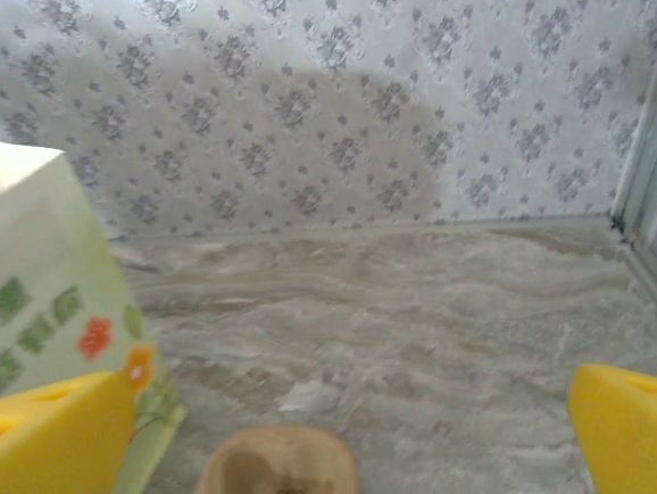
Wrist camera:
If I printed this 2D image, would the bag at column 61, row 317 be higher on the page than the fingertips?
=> yes
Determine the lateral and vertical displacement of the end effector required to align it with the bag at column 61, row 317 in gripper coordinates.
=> left by 6.5 inches; down by 3.4 inches
